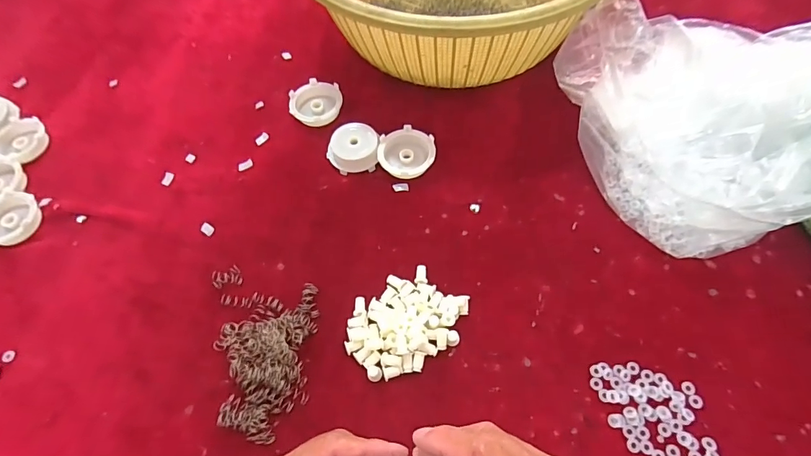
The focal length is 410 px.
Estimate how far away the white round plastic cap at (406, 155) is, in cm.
42.8
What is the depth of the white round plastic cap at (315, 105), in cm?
46.7
